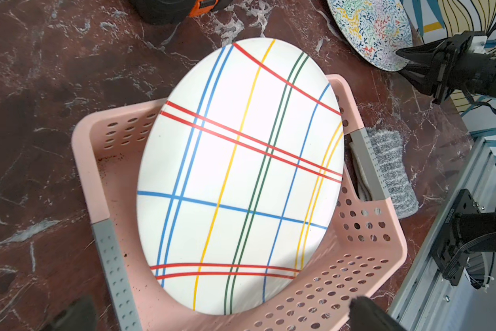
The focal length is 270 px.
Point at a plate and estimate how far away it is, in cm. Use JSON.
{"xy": [241, 167], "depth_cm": 25.3}
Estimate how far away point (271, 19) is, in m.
0.406
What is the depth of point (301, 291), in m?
0.293
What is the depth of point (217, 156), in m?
0.235
